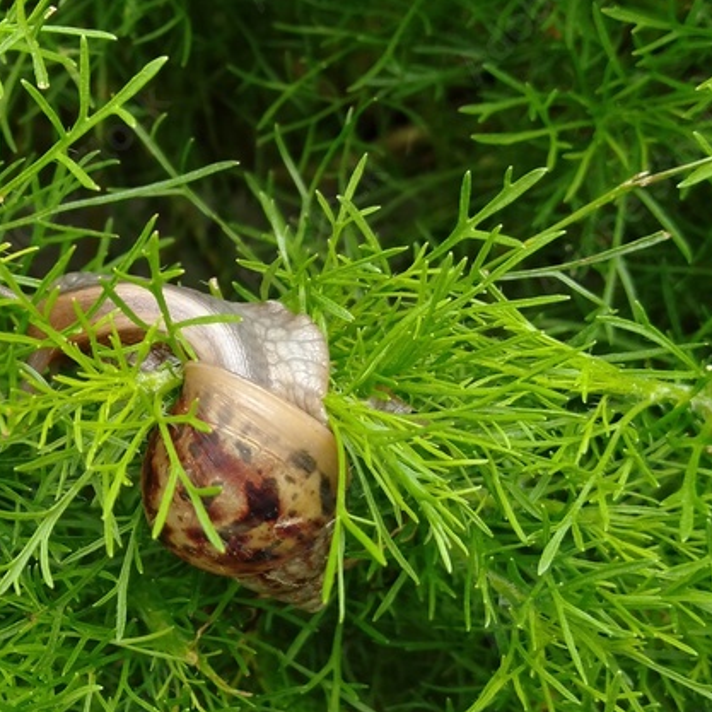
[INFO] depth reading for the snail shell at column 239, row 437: 8.1 in
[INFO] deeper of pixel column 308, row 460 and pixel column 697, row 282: pixel column 697, row 282
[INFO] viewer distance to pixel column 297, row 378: 8.5 in
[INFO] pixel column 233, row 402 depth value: 8.2 in
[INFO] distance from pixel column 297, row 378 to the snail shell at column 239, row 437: 0.6 in
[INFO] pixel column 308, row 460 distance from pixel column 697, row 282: 4.1 in
